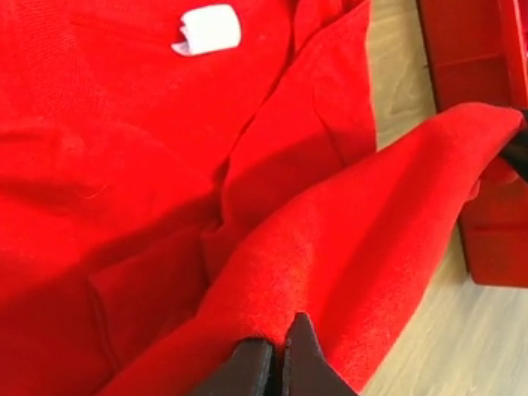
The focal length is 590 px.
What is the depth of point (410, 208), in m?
0.20
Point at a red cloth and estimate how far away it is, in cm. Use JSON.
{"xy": [72, 208], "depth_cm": 18.9}
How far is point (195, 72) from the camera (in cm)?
23.8
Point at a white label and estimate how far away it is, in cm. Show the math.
Location: (211, 26)
Endpoints: (200, 7), (209, 51)
Span in the image = √((209 - 200)² + (51 - 7)²) = 45 px
Physical span ≈ 1.7 cm
Depth = focal length · physical span / span in the image = 590 · 1.7 / 45 = 22.3 cm
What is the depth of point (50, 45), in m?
0.18
